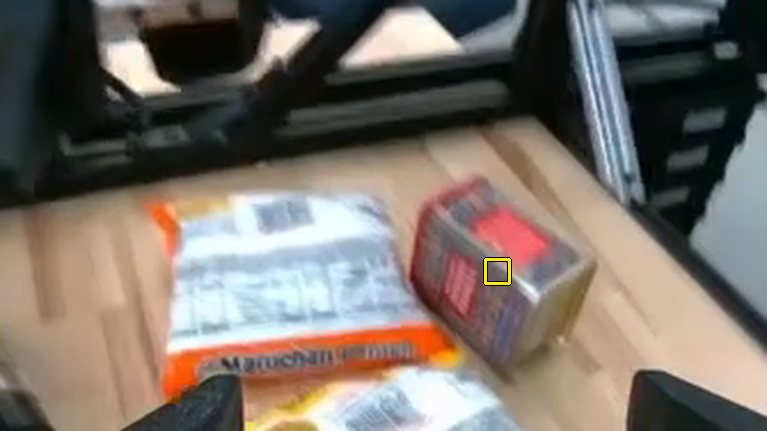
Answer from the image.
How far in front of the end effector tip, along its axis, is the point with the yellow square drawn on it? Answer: Looks like 23.5 centimetres.
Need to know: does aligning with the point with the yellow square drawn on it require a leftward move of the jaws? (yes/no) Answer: no
